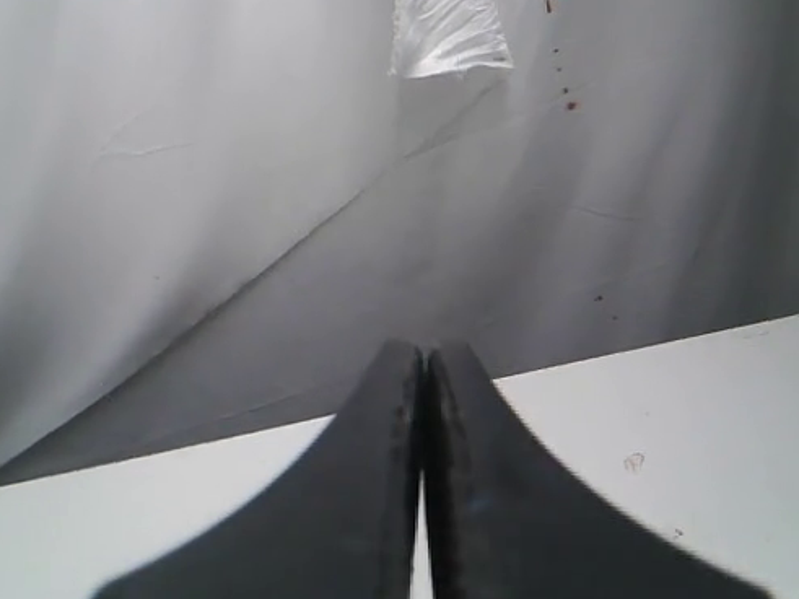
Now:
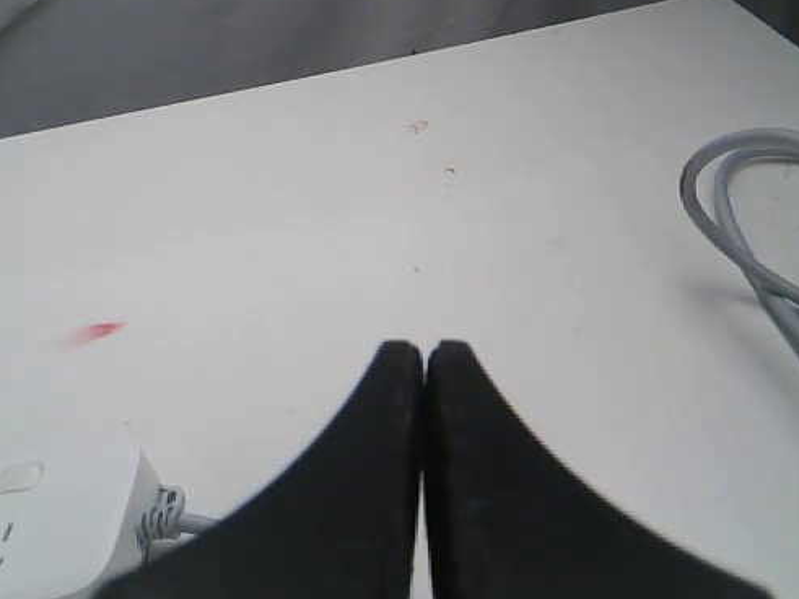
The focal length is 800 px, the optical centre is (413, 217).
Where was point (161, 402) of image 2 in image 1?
out of view
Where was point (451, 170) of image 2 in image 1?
[677, 528]
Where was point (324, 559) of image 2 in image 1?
on the gripper
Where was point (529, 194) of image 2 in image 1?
[769, 577]
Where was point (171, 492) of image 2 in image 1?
out of view
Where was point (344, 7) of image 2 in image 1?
[531, 262]
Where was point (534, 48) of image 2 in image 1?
[744, 354]
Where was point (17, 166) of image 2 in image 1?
[251, 477]
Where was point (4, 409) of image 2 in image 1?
out of view
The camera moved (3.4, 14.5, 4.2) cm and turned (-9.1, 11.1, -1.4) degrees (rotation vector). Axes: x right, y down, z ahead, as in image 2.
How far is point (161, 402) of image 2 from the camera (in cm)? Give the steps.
Match in image 1: out of view, so can't triangulate
Depth ≈ 38.3 cm
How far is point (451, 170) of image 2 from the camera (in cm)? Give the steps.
Match in image 1: (677, 528)
Lens distortion: small
Corrected for the turn = (677, 528) rotated by (9.1, -11.1, 1.4) degrees = (500, 383)
Shift in y = 383 - 170 = 213 px
Pixels from centre = 383 - 217 = 166 px
Depth = (focal length · move down - pixels from centre · move ahead) / shift = (800 · 14.5 - 166 · 4.2) / 213 = (11600 - 697.2) / 213 = 10902.8 / 213 = 51.2 cm
